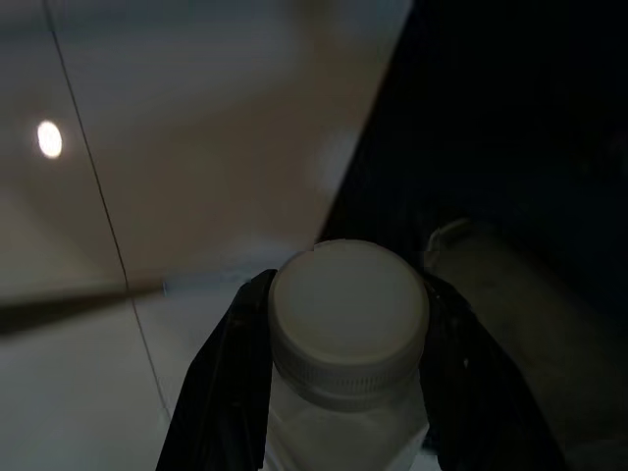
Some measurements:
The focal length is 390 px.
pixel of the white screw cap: x=347, y=319
